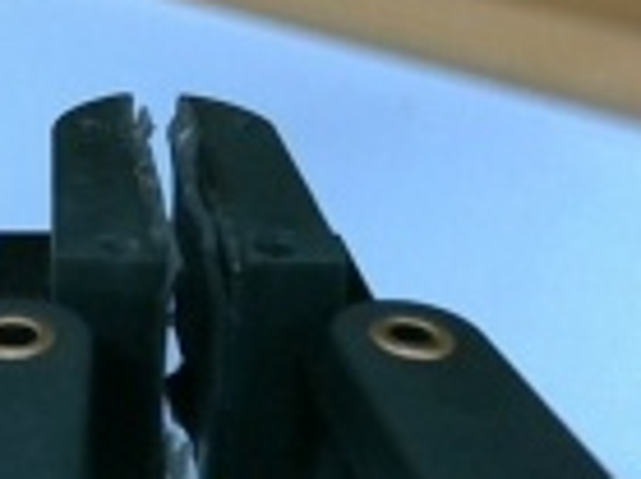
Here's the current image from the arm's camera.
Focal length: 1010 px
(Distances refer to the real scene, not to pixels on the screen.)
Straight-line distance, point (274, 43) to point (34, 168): 70 millimetres.
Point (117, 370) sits 81 millimetres from the camera.
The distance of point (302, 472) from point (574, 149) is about 175 millimetres.
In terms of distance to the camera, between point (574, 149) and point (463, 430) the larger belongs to point (574, 149).
